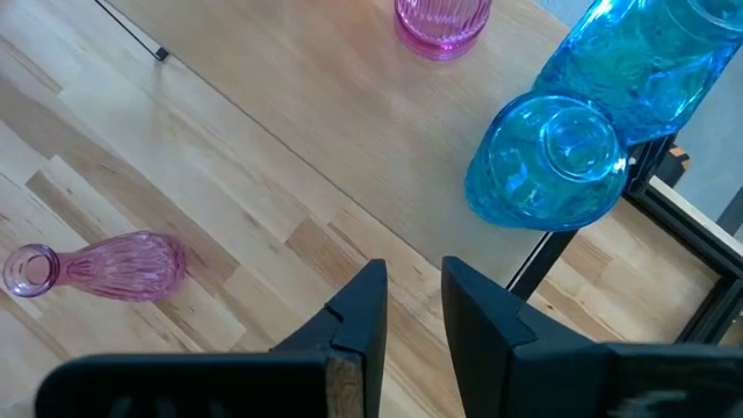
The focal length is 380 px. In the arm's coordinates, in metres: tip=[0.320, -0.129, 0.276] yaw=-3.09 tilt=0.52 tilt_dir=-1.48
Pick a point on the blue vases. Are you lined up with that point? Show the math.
Blue vases: at (546, 163)
Going straight down, the gripper lands at: (395, 270)
Error right in the image ≈ 0.061 m
Error up in the image ≈ 0.046 m
Image right, in the arm's axes = (cos(yaw), sin(yaw)) = (cos(-3.09), sin(-3.09)) = (-0.999, -0.052)
Image up, in the arm's axes = (-sin(yaw), cos(yaw)) = (0.052, -0.999)
Move = error right × image right + error up × image up = 0.061 × (-0.999, -0.052) + 0.046 × (0.052, -0.999) = (-0.059, -0.049) m
New position = tip + move = (0.320, -0.129) + (-0.059, -0.049) = (0.261, -0.178) m
Distance to move = √((-0.059)² + (-0.049)²) = 0.077 m
Lined up (within 0.02 m)? 0.077 ≥ 0.02, so no
